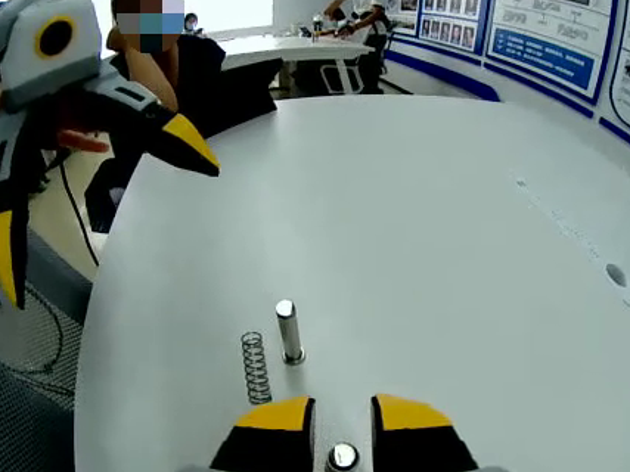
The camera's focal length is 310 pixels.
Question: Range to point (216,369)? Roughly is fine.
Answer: 20 centimetres

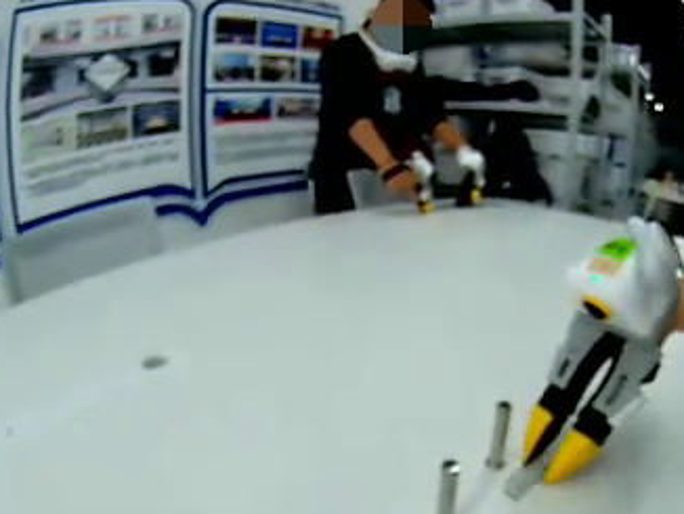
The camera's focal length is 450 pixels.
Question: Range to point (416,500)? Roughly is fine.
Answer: 28 centimetres

